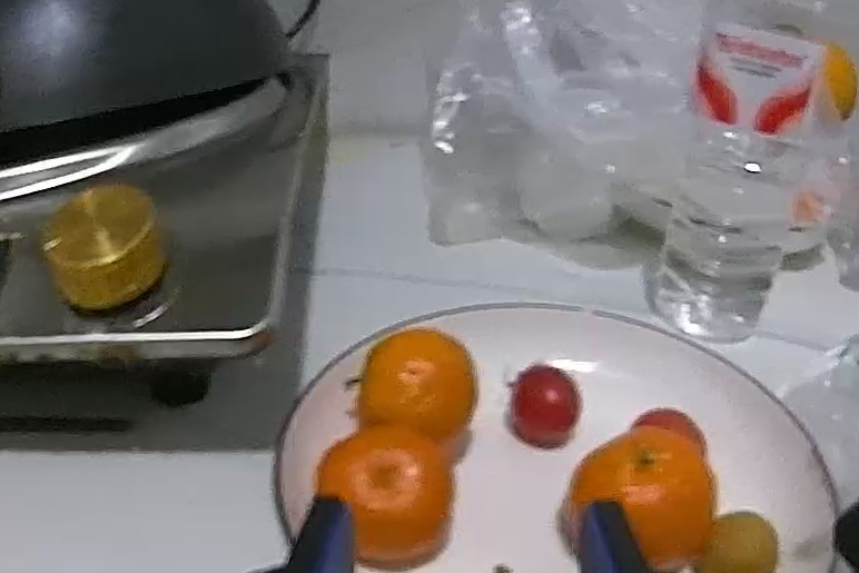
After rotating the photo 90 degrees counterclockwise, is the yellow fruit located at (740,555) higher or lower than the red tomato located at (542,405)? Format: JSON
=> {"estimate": "higher"}
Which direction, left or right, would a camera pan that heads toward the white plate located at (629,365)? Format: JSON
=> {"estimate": "right"}
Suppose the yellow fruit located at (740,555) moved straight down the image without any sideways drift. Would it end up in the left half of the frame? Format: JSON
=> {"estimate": "no"}
